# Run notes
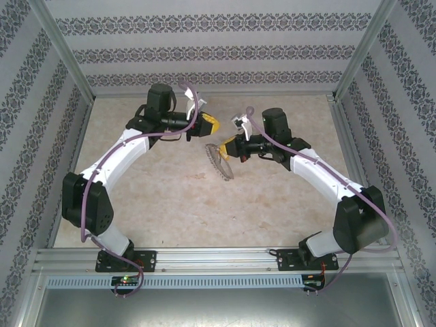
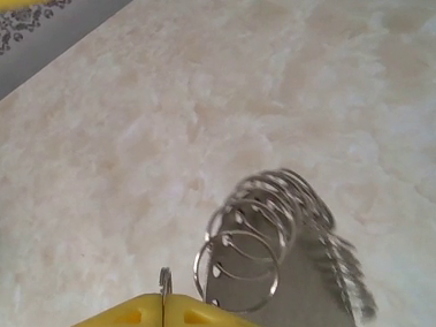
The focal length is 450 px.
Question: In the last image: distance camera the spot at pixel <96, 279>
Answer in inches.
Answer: roughly 16 in

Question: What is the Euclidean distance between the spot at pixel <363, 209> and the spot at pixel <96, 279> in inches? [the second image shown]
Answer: roughly 9 in

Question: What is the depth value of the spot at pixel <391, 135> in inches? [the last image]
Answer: roughly 14 in

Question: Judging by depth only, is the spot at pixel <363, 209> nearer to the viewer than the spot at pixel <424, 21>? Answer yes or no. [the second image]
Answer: yes

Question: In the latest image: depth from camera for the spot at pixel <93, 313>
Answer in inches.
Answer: roughly 15 in

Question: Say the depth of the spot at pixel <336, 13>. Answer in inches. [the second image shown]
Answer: roughly 18 in

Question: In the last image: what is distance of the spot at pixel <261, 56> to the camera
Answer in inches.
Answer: roughly 19 in

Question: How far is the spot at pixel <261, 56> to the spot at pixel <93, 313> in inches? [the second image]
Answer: roughly 12 in

